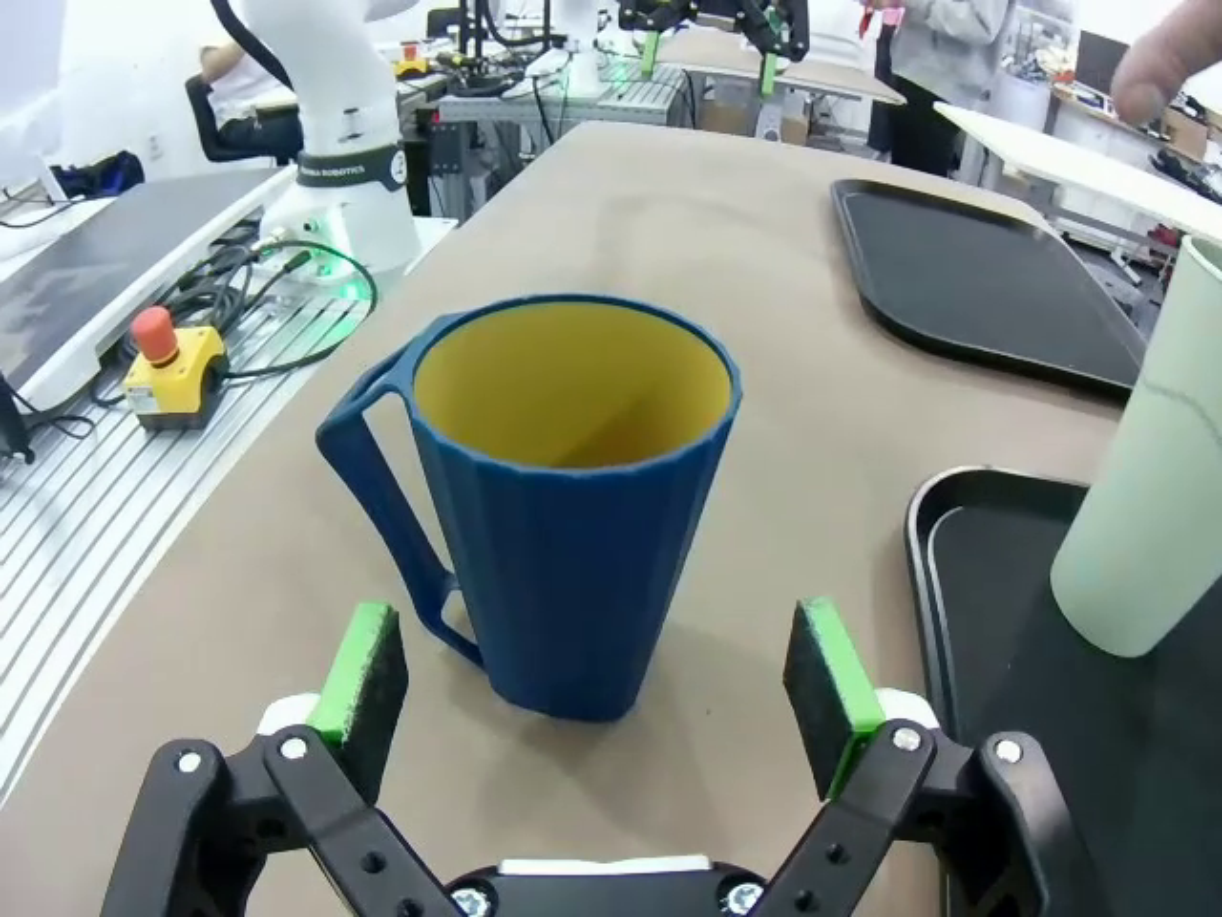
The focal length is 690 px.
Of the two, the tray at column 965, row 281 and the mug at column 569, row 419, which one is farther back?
the tray
